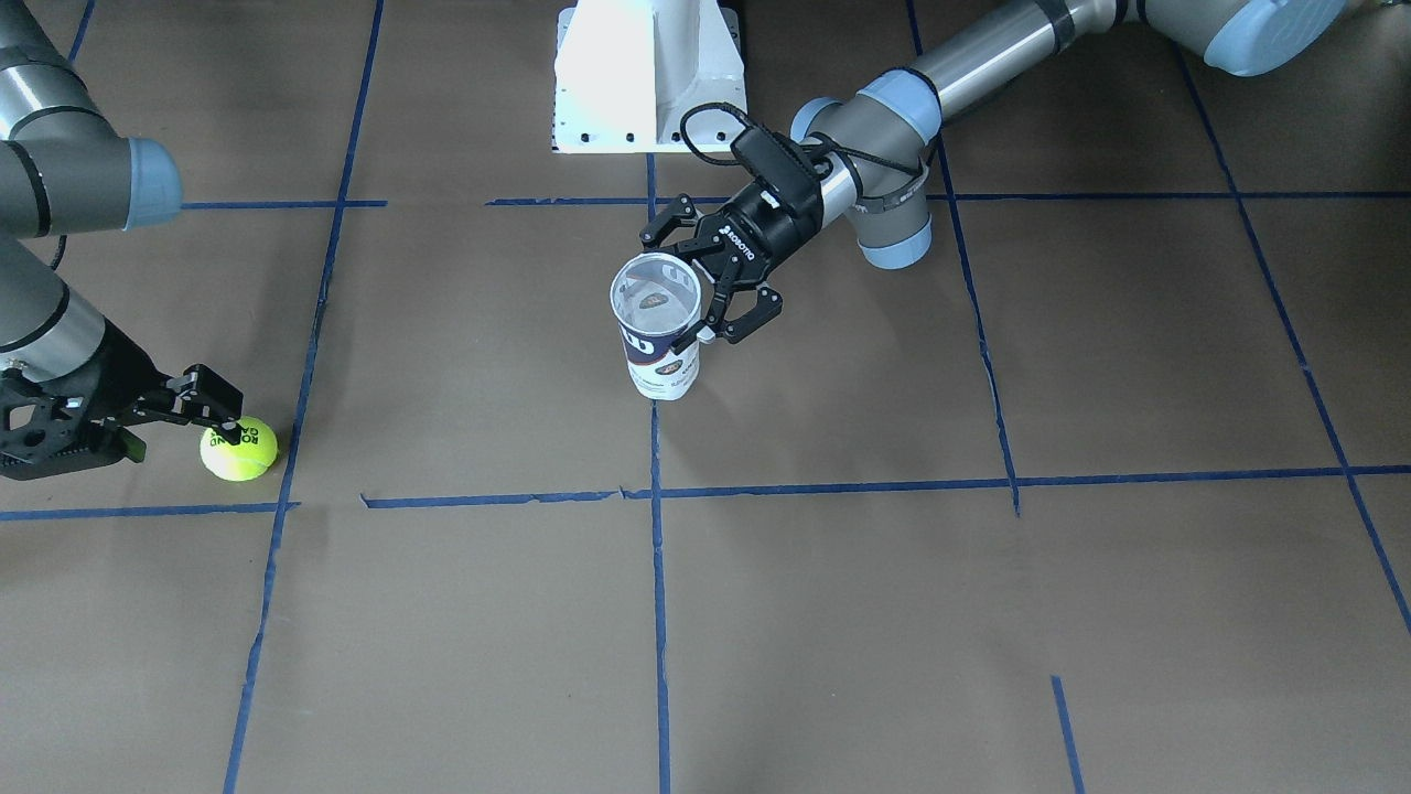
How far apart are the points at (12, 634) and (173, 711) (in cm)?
18.8
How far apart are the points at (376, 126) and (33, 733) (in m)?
0.771
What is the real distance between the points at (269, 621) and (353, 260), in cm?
43.2
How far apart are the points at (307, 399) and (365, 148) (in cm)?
36.6
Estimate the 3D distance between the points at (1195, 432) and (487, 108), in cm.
99.2
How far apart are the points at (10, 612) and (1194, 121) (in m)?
1.563
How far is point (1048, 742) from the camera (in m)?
0.745
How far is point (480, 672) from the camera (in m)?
0.755
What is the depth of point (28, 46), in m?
0.632
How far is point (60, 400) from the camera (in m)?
0.574
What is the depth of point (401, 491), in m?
0.820
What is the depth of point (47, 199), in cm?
58.8
